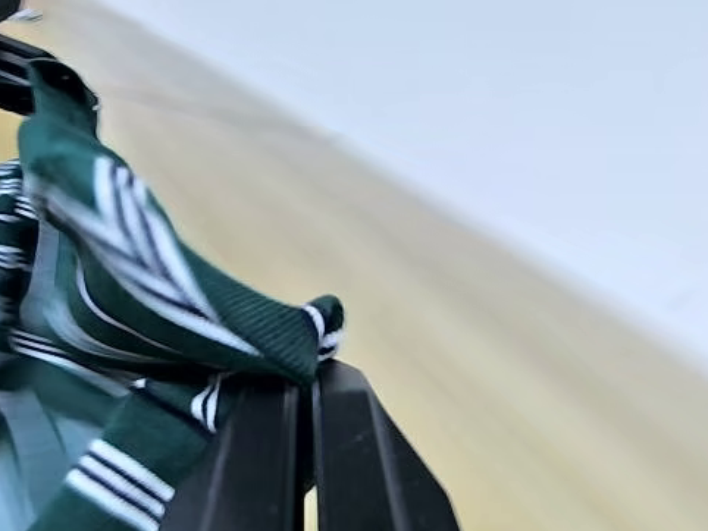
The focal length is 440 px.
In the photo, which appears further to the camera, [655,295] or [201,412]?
[655,295]

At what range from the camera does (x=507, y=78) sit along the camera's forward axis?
0.700 m

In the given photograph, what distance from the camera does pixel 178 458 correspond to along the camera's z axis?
89 millimetres

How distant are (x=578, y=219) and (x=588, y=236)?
0.028 meters

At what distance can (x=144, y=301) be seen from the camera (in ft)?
0.265

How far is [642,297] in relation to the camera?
59.8 centimetres

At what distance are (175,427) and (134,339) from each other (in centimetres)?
2.1

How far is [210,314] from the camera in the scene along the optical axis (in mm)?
77

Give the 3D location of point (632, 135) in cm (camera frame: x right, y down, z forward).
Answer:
(33.9, -15.6, 59.3)

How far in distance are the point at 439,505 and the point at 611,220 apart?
0.654m

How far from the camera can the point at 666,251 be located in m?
0.575

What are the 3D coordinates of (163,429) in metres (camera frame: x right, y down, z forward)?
(-0.042, 0.036, 0.092)

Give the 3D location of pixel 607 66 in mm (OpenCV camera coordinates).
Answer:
(312, -243, 608)

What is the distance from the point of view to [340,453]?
0.061m

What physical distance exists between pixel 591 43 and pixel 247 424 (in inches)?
27.67

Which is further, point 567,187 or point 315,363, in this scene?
point 567,187

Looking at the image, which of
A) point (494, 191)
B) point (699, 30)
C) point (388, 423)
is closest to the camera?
point (388, 423)

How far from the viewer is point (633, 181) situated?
597mm

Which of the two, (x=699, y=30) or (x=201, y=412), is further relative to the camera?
(x=699, y=30)

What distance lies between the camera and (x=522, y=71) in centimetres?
68.4

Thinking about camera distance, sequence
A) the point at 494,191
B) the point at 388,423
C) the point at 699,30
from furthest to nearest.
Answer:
the point at 494,191 → the point at 699,30 → the point at 388,423

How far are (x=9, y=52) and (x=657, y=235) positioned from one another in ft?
2.139
